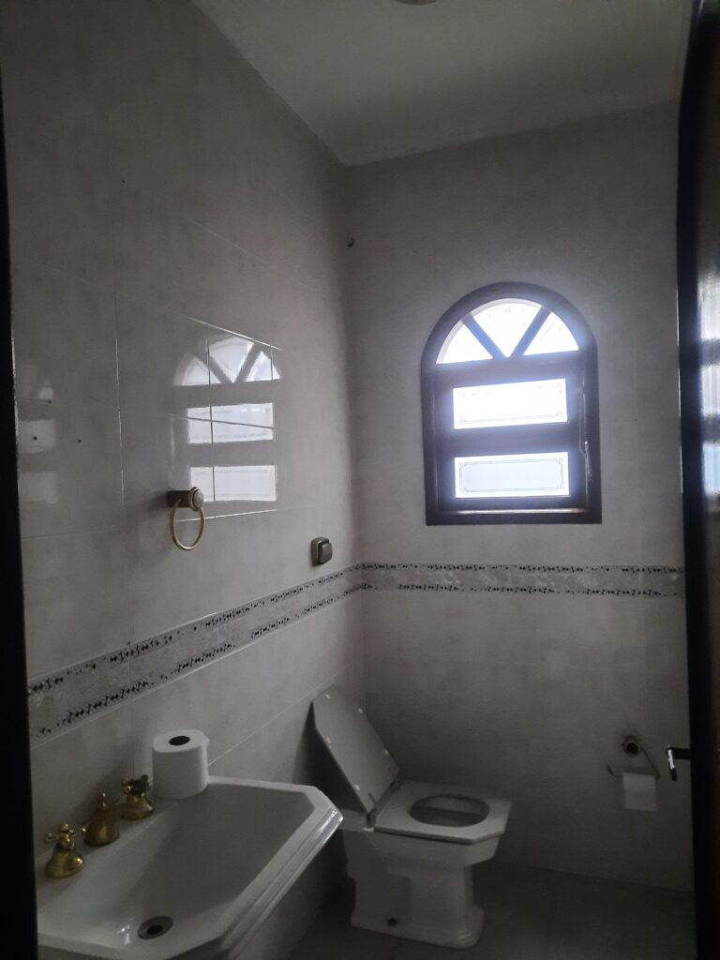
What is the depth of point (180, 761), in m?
1.458
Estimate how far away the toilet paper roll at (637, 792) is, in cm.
239.5
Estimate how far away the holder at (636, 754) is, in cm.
240.3
